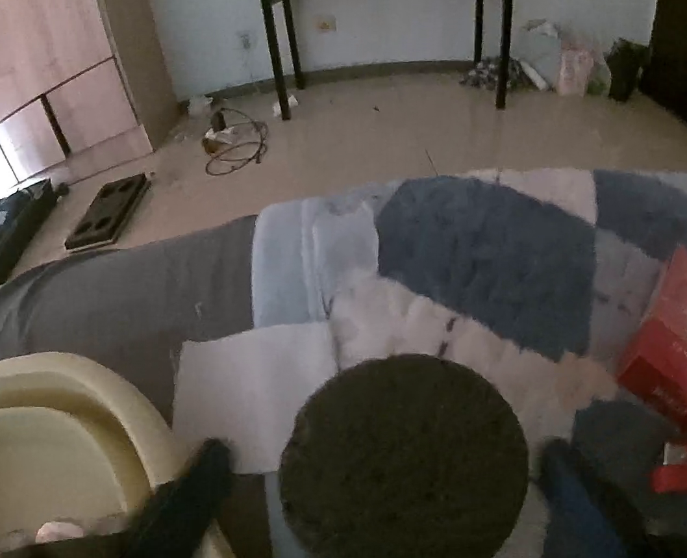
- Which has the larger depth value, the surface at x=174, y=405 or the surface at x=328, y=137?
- The farther one is the surface at x=328, y=137.
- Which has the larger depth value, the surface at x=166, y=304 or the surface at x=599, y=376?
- The farther one is the surface at x=166, y=304.
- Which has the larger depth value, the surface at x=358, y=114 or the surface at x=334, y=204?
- The farther one is the surface at x=358, y=114.
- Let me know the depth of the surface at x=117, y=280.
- About 22.4 centimetres from the camera.
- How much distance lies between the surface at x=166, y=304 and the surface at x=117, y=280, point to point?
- ~5.0 centimetres
